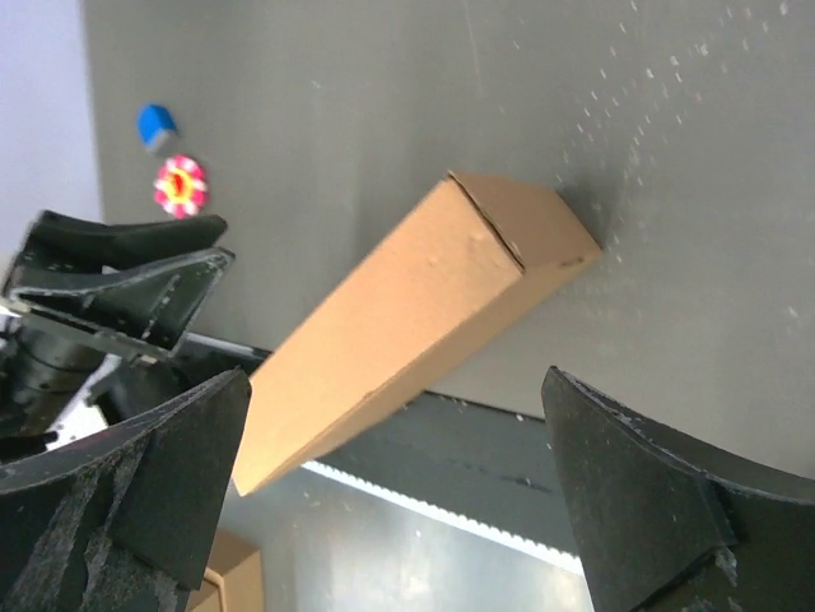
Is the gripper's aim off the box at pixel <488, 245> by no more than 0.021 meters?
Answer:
no
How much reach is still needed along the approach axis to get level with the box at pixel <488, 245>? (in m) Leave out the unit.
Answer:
0.091
